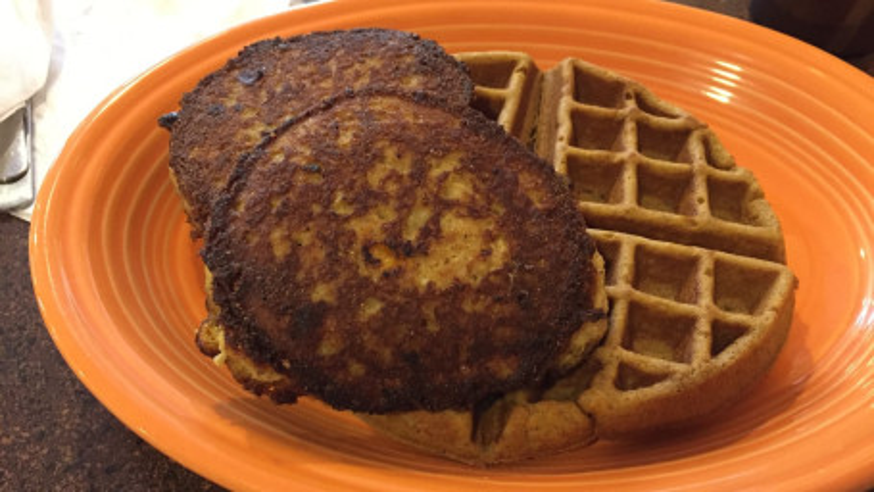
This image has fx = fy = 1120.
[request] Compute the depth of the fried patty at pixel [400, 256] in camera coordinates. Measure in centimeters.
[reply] about 33.8cm
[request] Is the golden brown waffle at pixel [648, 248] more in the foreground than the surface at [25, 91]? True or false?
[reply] true
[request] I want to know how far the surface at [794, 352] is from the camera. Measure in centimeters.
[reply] about 38.8cm
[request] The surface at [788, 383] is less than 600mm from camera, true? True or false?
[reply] true
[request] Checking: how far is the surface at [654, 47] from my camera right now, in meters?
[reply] about 0.486m
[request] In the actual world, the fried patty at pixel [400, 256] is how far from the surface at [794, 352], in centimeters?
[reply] about 14.7cm
